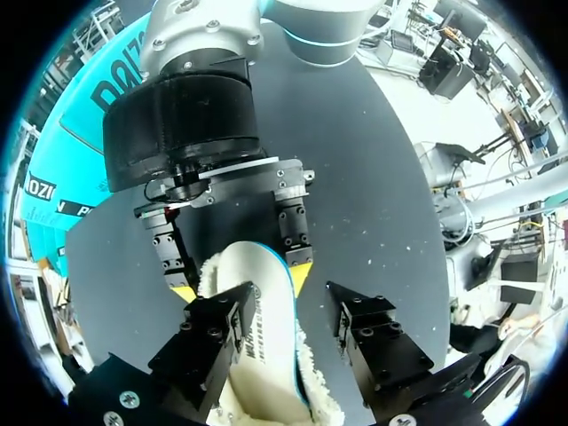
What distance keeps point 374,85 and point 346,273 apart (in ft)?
0.965

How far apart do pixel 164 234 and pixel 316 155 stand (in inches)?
6.57

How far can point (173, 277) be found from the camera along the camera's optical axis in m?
0.122

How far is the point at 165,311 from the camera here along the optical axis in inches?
6.22

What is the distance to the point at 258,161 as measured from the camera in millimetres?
109

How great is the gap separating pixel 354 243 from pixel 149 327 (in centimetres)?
26.2

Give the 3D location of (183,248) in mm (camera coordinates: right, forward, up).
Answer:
(-83, 130, -24)

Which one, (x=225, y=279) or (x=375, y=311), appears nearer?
(x=375, y=311)

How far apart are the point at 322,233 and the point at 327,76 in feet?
0.792

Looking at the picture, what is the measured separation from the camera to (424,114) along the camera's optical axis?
1162 mm

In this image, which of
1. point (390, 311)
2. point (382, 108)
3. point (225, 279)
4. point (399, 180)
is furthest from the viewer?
point (382, 108)

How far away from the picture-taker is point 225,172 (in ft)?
0.350

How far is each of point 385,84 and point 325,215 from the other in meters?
1.744

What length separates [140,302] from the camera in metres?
0.157

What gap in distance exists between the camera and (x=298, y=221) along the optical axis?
134mm

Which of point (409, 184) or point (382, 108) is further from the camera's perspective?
point (382, 108)

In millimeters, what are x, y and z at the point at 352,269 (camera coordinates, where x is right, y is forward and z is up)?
(64, 176, -51)

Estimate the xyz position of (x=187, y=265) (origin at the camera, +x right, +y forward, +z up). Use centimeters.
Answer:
(-8.1, 13.1, -3.8)

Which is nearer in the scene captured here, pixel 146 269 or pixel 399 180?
pixel 146 269

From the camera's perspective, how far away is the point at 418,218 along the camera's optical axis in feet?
0.623

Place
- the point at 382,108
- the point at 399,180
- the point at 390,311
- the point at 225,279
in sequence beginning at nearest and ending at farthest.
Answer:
the point at 390,311 → the point at 225,279 → the point at 399,180 → the point at 382,108

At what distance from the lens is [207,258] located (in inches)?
6.80

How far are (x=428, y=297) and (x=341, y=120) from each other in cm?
25.2
